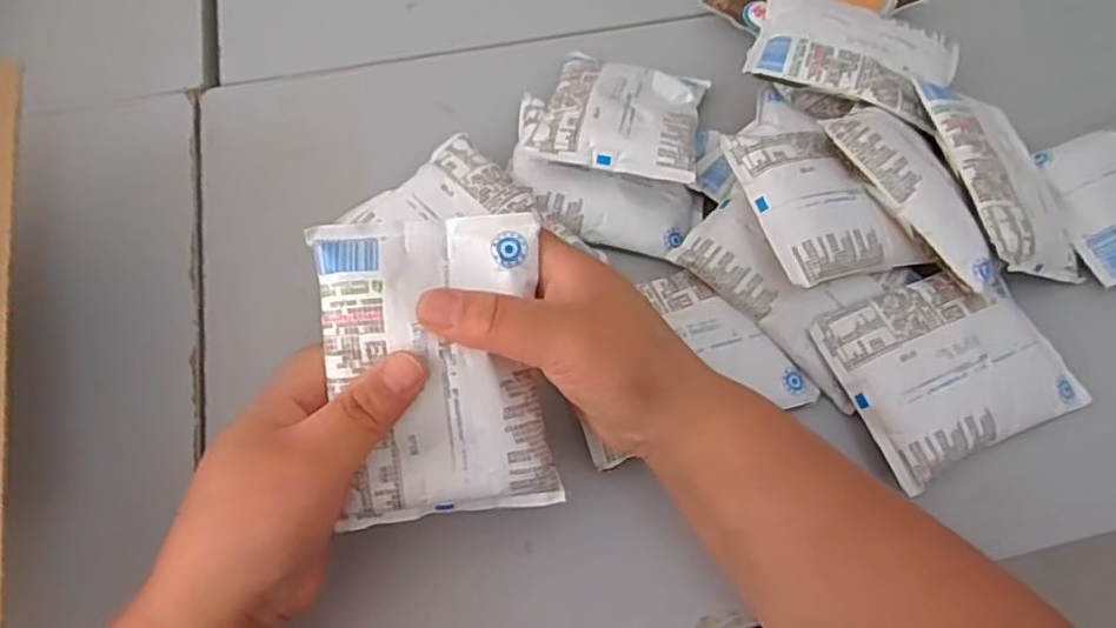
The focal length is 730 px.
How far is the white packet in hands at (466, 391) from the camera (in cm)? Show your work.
Edge pixels: (420, 219), (450, 512)
Real size ≈ 12.5 cm
Apparent size = √((450 − 420)² + (512 − 219)²) = 295 px
Depth = focal length × real size / apparent size = 730 × 12.5 / 295 = 30.9 cm
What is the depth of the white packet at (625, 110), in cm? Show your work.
Edge pixels: (520, 131), (695, 162)
Real size ≈ 11.1 cm
Apparent size = √((695 − 520)² + (162 − 131)²) = 178 px
Depth = focal length × real size / apparent size = 730 × 11.1 / 178 = 45.5 cm
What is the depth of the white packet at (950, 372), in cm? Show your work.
Edge pixels: (858, 413), (1032, 321)
Real size ≈ 10.6 cm
Apparent size = √((1032 − 858)² + (413 − 321)²) = 197 px
Depth = focal length × real size / apparent size = 730 × 10.6 / 197 = 39.3 cm
